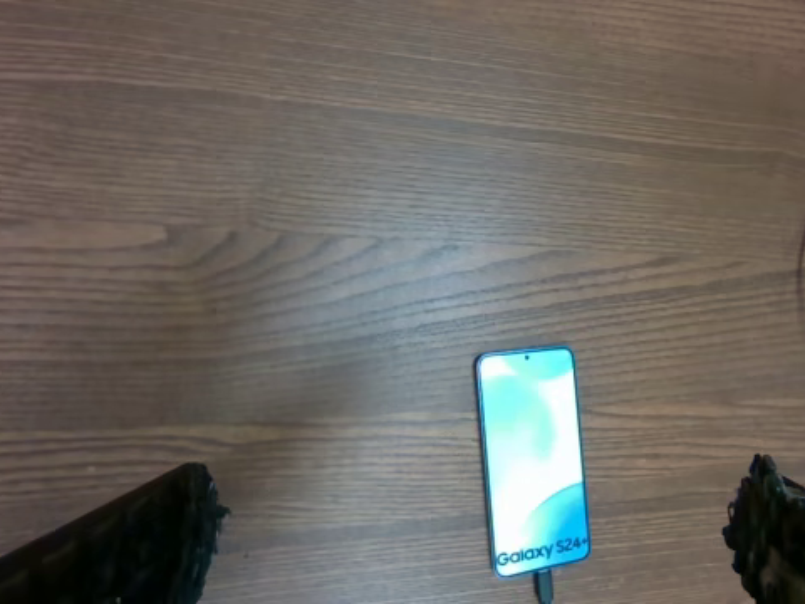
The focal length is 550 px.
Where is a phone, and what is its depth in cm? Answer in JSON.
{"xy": [527, 383], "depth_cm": 39.5}
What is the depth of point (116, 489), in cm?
32.1
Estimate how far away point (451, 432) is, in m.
0.39
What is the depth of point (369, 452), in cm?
36.7
